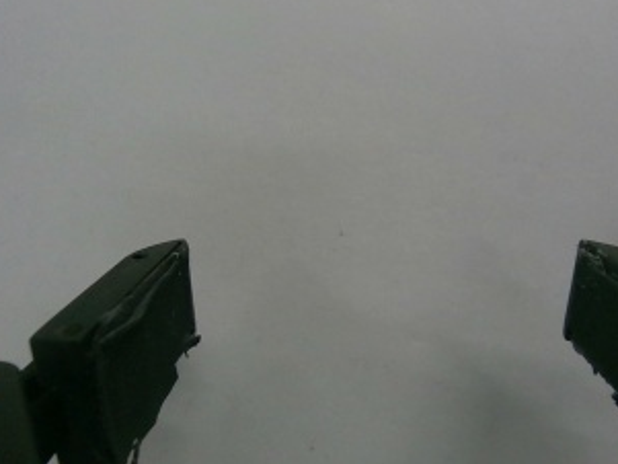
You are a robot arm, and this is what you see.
(1) depth from camera for point <481, 99>
Options: 6.1 centimetres | 12.3 centimetres | 8.7 centimetres | 17.4 centimetres
Solution: 17.4 centimetres
(2) Between point <25, 56> and point <481, 99>, what's the distance?
Options: 18.0 centimetres | 27.1 centimetres
Solution: 18.0 centimetres
(3) How far does point <267, 81> lie from the point of view of this shot?
Options: 8.5 centimetres | 36.6 centimetres | 17.7 centimetres
Solution: 17.7 centimetres
(4) Tell me how far into the scene point <329, 280> sits, measured from the camera.
Options: 13.2 centimetres | 7.6 centimetres | 4.4 centimetres | 22.7 centimetres
Solution: 13.2 centimetres
(5) So how far is point <5, 70> from point <235, 134>?
Options: 16.9 centimetres | 9.4 centimetres | 5.2 centimetres
Solution: 9.4 centimetres
(6) Where along the depth axis is point <25, 56>, counting from the camera?
Options: 10.7 centimetres | 52.4 centimetres | 18.1 centimetres | 30.8 centimetres
Solution: 18.1 centimetres
